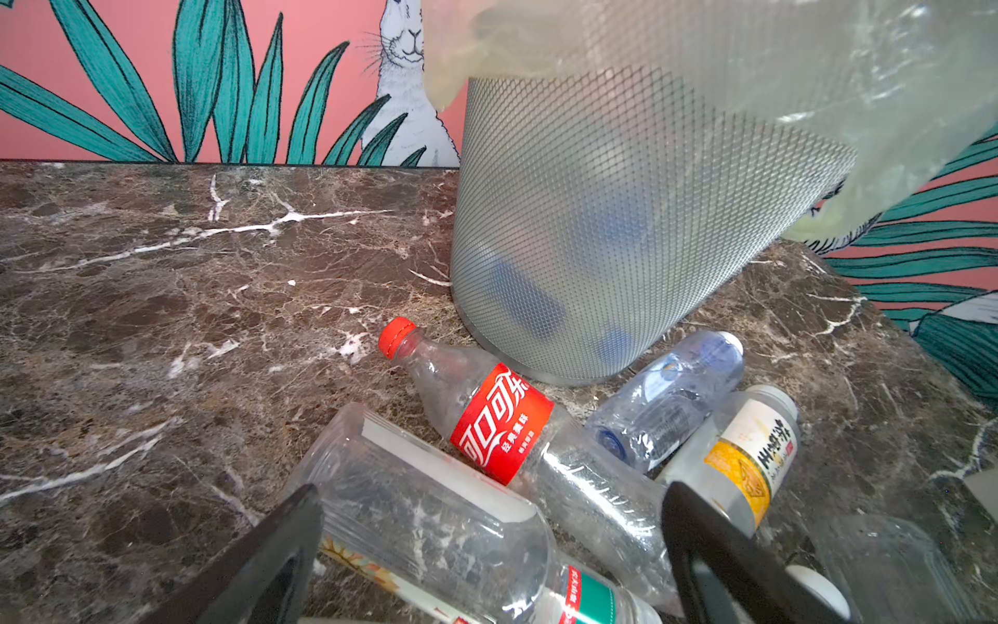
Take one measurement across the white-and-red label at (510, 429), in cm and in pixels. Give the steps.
True span ≈ 4.5 cm
Opposite edges: (469, 402), (533, 444)
Apparent span = √((533 − 469)² + (444 − 402)²) = 77 px
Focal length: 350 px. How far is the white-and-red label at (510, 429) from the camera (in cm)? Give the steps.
Depth = focal length × true span / apparent span = 350 × 4.5 / 77 = 20.5 cm
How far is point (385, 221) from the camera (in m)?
0.387
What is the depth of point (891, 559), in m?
0.279
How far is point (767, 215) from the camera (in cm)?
17.2
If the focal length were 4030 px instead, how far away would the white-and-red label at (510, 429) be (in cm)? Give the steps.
Depth = focal length × true span / apparent span = 4030 × 4.5 / 77 = 235.5 cm
